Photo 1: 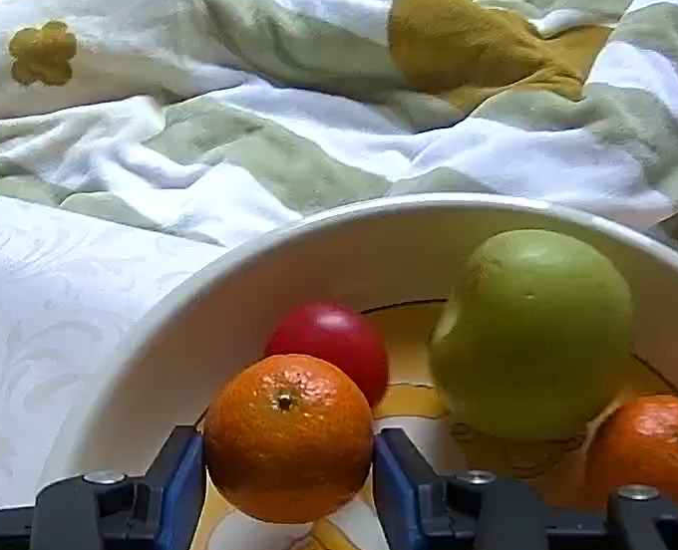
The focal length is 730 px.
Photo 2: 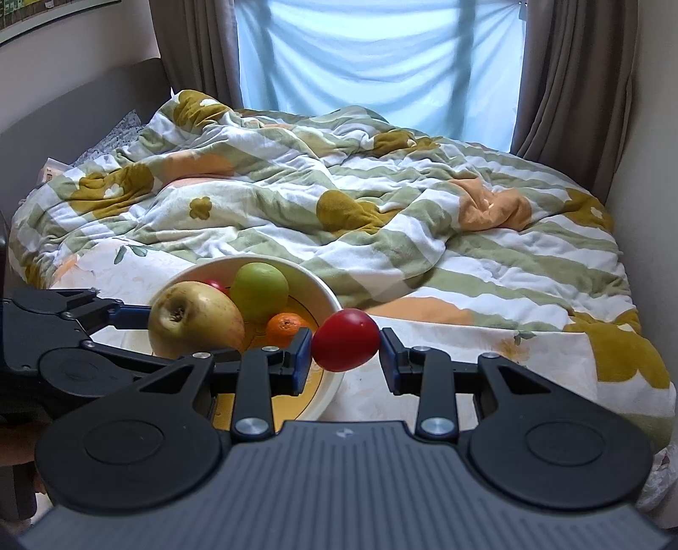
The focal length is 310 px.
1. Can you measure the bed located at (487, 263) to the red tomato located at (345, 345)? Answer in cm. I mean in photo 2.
56 centimeters
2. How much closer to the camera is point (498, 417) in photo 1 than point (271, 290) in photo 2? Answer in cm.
8 centimeters
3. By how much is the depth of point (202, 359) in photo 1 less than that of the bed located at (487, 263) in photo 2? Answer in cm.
41 centimeters
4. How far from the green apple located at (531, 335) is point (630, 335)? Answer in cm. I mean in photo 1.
3 centimeters
